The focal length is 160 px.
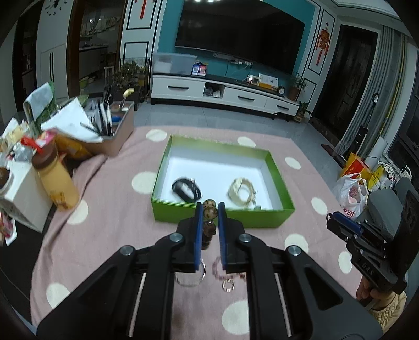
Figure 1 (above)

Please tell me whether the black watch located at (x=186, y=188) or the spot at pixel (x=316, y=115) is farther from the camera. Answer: The spot at pixel (x=316, y=115).
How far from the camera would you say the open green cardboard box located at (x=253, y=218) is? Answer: Approximately 28.9 cm.
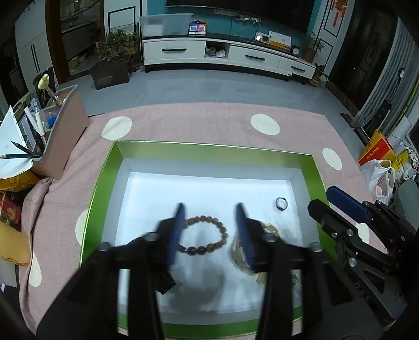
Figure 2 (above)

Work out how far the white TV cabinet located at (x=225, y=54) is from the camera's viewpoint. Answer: Approximately 137.4 cm.
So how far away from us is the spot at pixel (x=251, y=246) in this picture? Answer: Approximately 7.8 cm.
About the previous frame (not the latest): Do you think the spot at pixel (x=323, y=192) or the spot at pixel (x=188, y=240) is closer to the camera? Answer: The spot at pixel (x=188, y=240).
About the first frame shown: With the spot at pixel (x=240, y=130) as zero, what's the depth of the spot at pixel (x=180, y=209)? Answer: Approximately -139.4 cm.
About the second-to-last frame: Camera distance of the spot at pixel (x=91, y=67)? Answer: Approximately 206.8 cm.
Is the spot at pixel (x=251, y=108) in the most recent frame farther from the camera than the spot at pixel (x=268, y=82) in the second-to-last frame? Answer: No.
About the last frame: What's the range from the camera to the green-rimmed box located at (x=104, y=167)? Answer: Approximately 15.4 cm.
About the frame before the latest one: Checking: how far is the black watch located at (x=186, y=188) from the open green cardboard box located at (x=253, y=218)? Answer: Approximately 14.7 cm.
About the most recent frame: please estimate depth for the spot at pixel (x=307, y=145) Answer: Approximately 32.1 cm.
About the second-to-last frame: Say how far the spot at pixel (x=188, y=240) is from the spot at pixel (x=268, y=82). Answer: Approximately 242.5 cm.
